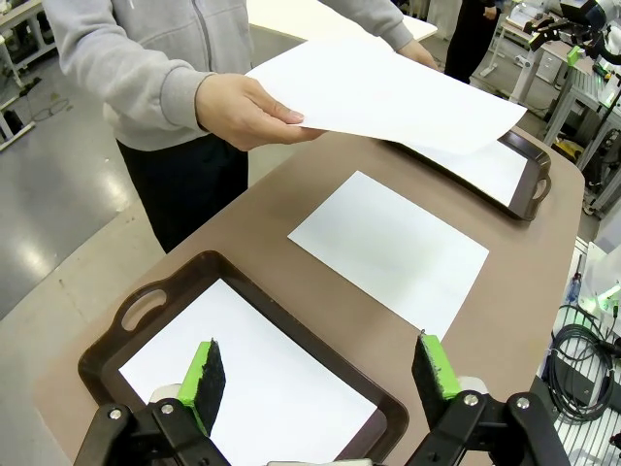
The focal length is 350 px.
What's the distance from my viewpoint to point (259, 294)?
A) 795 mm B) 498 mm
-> B
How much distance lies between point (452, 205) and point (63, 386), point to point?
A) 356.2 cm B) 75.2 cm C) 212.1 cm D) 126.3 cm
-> B
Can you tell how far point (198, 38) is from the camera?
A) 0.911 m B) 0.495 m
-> B
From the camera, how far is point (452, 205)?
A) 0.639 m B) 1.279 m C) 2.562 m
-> A
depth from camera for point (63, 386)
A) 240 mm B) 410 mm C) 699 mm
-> B
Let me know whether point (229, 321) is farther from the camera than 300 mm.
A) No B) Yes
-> B
